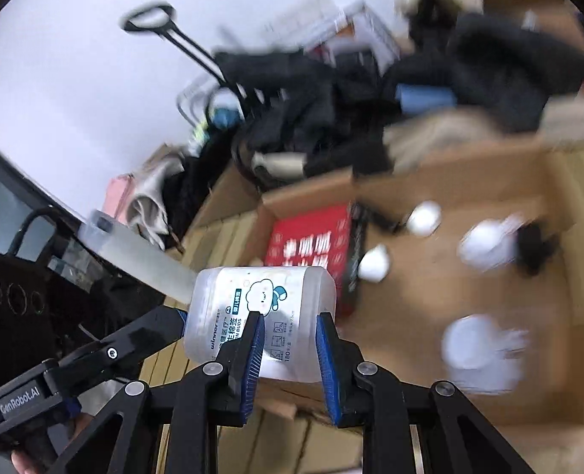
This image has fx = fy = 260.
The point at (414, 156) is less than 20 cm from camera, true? No
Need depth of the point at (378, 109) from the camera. It's roughly 38.2 cm from the lens.
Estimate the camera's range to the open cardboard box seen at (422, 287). About 20.4 cm.
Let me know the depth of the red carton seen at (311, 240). About 27.1 cm from the camera.
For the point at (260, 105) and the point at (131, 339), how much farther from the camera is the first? The point at (260, 105) sits 48.7 cm further back.
